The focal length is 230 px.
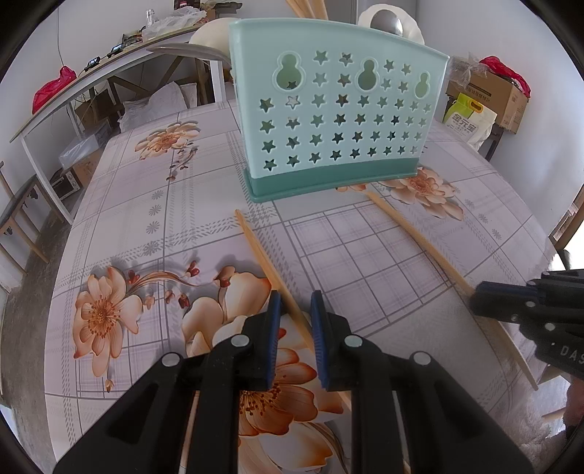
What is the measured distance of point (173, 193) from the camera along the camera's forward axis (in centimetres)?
19.5

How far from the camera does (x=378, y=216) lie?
0.174 meters

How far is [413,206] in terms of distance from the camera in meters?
0.183

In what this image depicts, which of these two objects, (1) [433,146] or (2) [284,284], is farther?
(1) [433,146]

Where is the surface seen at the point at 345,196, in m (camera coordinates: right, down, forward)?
(0.046, -0.043, 0.188)

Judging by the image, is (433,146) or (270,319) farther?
(433,146)

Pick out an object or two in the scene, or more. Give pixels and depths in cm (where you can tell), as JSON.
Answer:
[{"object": "table", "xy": [365, 248], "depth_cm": 15.4}, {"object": "mint-green utensil holder", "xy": [336, 109], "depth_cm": 13.8}, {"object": "bag", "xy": [471, 117]}, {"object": "shelf", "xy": [73, 91]}]

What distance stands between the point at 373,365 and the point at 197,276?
0.120 m

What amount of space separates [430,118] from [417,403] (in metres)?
0.224

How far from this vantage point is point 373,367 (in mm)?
63

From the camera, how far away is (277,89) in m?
0.116

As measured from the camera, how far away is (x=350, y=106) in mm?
138

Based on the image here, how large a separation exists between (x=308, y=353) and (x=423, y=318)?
0.250ft

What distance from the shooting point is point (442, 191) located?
0.658ft

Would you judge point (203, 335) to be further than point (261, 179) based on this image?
No

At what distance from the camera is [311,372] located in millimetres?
104

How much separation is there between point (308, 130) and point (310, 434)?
7.41 inches

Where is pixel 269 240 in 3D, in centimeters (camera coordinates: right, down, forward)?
(-1.6, -0.4, 15.9)
